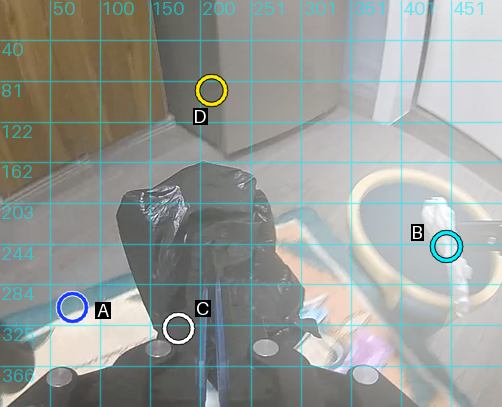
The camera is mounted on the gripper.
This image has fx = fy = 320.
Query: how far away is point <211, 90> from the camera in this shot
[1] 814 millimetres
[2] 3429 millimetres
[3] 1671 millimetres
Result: [1]
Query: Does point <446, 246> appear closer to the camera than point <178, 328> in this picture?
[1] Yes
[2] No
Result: [2]
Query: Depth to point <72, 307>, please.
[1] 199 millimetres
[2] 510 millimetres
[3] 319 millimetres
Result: [3]
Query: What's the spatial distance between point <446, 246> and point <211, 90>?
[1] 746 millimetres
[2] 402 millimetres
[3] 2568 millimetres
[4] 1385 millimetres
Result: [1]
